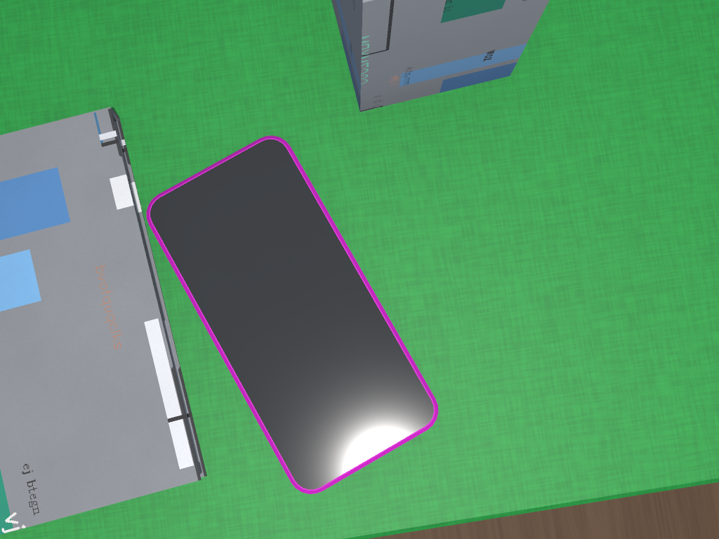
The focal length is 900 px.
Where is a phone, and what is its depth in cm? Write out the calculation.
Location: (292, 314)
Edges: (210, 166), (374, 460)
Size in pixels = sqrt((374 - 210)^2 + (460 - 166)^2) = 337 px
Physical size ≈ 14.2 cm
Distance = focal length * physical size / size in pixels = 900 * 14.2 / 337 = 37.9 cm
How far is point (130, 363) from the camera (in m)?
0.367
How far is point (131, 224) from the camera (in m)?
0.374
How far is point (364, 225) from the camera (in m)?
0.390
